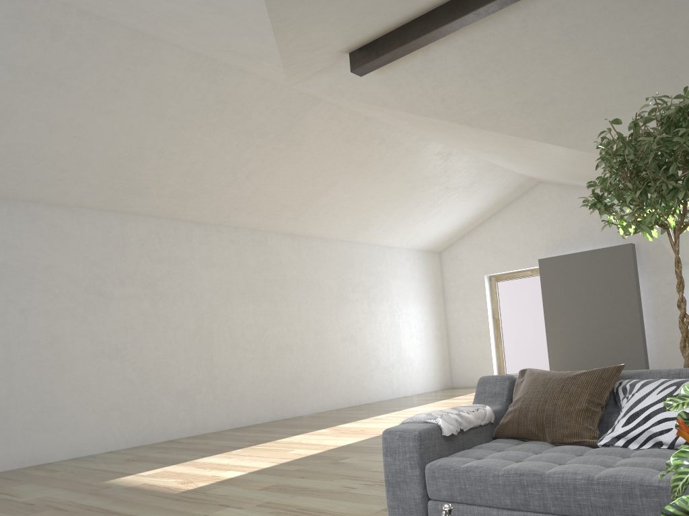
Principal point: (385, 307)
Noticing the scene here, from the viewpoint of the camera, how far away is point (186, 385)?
24.7 feet

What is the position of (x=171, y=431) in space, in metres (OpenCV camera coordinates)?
(-2.62, 1.51, 7.31)

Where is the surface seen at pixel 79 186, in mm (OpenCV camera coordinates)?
(-3297, -1305, 6431)

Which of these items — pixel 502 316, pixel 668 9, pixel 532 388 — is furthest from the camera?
pixel 502 316

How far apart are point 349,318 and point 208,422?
10.2ft

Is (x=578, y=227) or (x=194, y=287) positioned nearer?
(x=194, y=287)

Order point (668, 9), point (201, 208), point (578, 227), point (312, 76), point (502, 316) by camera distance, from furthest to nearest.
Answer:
1. point (502, 316)
2. point (578, 227)
3. point (201, 208)
4. point (312, 76)
5. point (668, 9)

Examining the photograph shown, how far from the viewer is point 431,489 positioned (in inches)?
93.5

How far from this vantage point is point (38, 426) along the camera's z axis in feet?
20.3

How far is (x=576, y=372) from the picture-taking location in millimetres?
2695

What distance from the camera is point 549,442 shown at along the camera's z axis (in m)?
2.60

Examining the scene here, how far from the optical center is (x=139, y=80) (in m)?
5.43

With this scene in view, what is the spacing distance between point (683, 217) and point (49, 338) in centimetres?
615

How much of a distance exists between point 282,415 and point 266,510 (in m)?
5.25

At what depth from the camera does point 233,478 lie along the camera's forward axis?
4552 mm

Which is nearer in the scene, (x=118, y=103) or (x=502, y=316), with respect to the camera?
(x=118, y=103)

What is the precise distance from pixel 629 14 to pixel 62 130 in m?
5.12

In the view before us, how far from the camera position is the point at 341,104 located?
263 inches

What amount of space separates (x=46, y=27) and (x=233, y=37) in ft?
4.94

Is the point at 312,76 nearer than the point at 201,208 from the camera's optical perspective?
Yes

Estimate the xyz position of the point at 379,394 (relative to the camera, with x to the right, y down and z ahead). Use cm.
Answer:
(-10, 151, 1035)

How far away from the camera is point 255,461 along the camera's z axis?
5.23 meters

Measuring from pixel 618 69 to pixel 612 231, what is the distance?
5107mm
